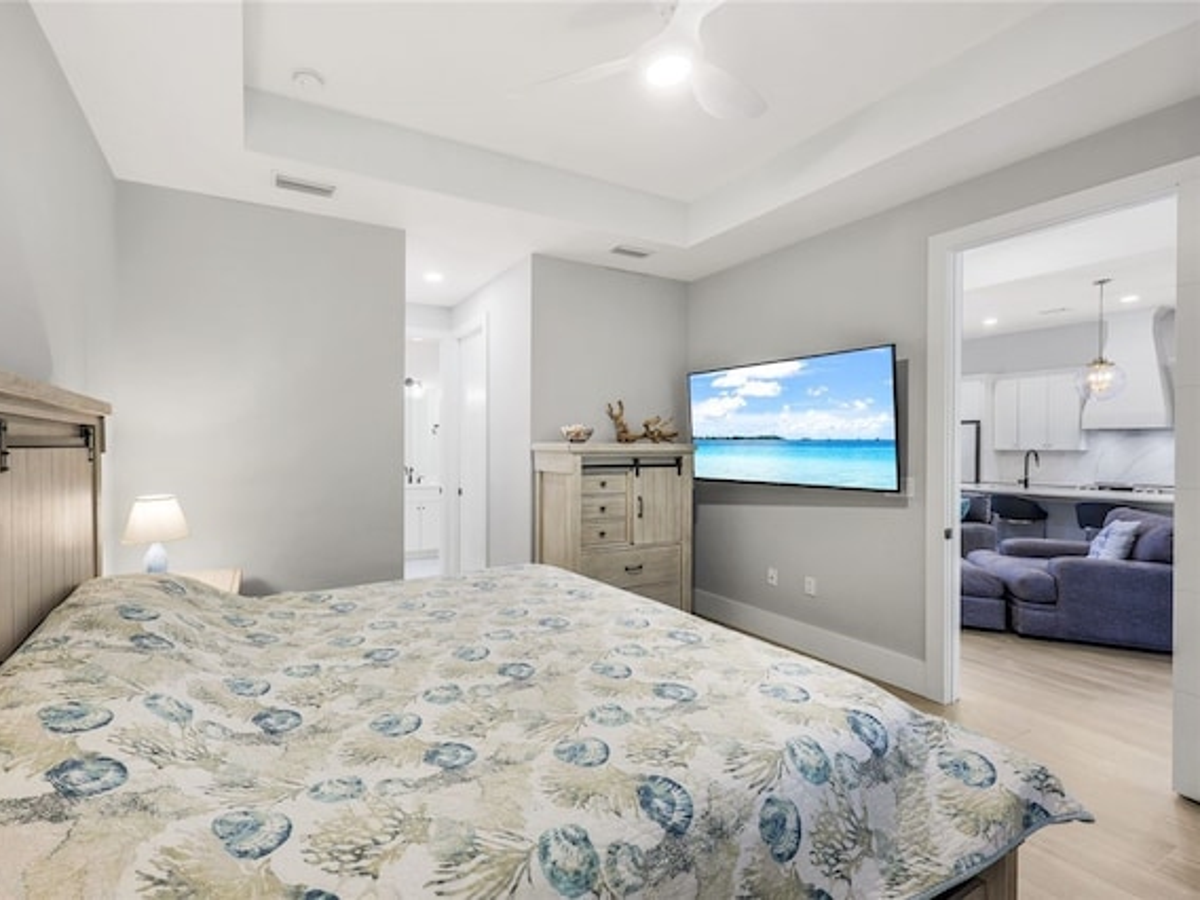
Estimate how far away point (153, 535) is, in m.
2.408
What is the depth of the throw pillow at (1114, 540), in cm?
380.7
